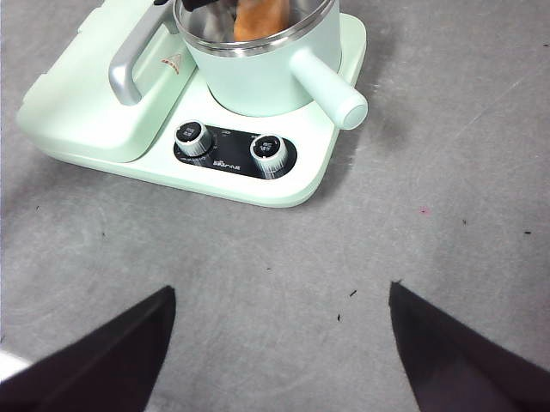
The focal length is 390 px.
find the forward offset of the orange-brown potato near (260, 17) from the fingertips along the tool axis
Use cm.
30.0 cm.
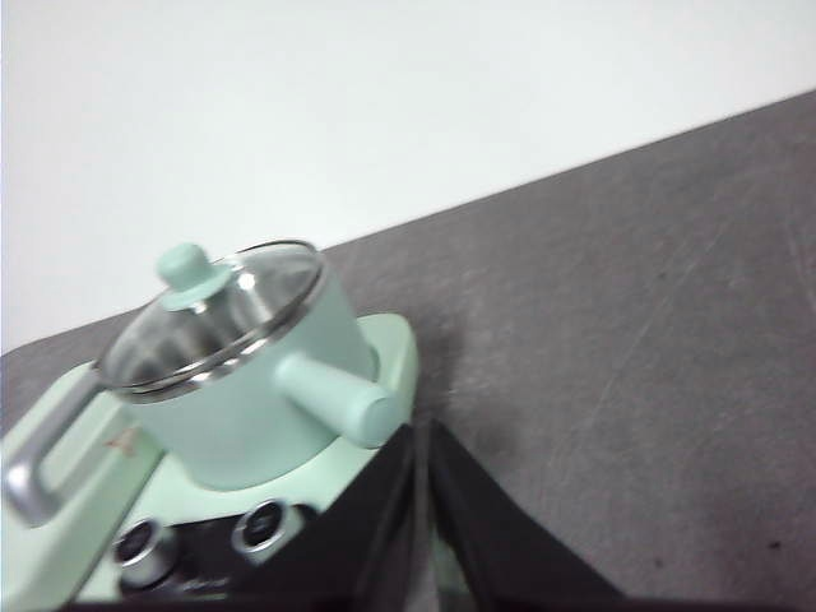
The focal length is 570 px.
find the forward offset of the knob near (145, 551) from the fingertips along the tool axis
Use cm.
14.3 cm.
